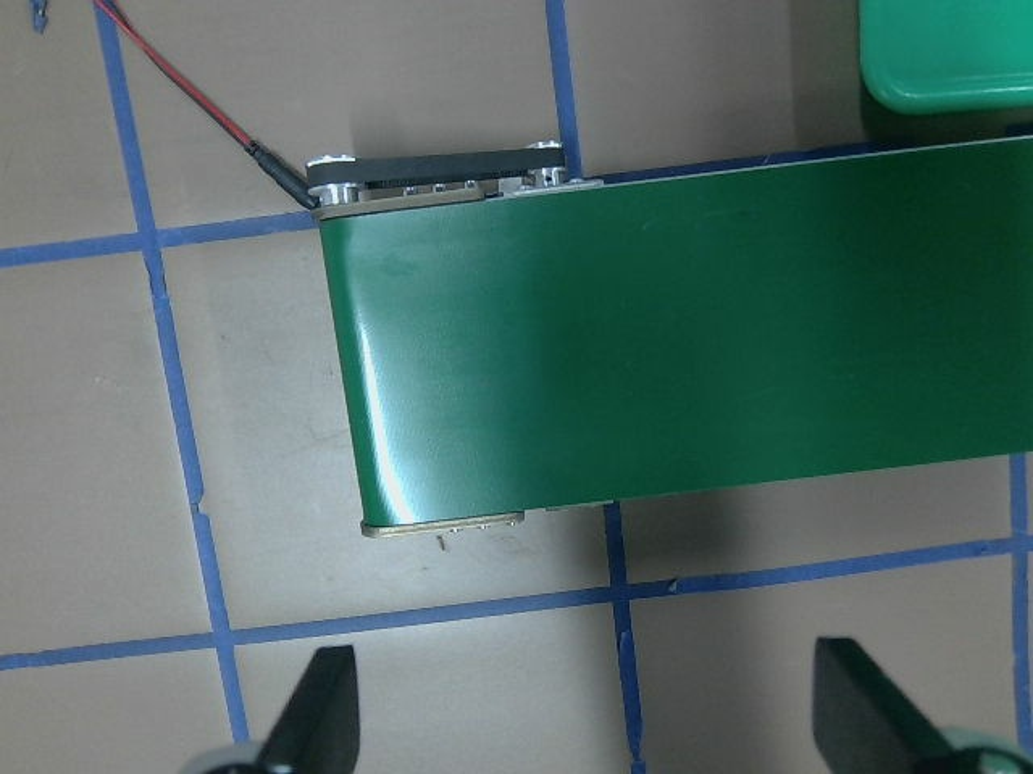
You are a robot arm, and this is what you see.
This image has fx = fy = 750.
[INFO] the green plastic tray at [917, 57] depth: 401 millimetres
